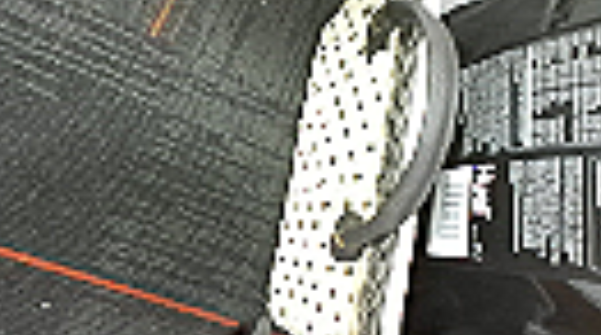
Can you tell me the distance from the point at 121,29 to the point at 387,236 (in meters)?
0.28

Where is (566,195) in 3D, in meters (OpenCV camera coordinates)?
(0.143, 0.015, 0.213)

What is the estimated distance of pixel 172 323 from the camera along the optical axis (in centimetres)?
32.6

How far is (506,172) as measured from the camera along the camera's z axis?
0.24m

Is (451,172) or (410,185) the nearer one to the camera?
(410,185)

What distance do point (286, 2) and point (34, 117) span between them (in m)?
0.23

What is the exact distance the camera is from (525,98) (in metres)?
0.24

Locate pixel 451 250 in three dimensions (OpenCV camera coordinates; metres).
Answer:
(0.098, 0.053, 0.261)

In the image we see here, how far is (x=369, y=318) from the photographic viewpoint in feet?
0.67

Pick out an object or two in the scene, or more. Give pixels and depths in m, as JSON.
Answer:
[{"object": "floor", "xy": [80, 144], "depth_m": 0.324}, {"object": "basket", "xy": [337, 167], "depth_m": 0.278}]

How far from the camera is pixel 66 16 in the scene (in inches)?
13.10

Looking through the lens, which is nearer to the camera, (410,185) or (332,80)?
(410,185)

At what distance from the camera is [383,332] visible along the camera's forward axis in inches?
7.67

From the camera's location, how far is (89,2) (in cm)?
33.9

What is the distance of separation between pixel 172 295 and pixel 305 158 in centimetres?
15.1

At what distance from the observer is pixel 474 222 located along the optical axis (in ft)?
0.83

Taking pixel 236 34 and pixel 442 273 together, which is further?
pixel 236 34

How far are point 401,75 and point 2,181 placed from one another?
0.947 ft
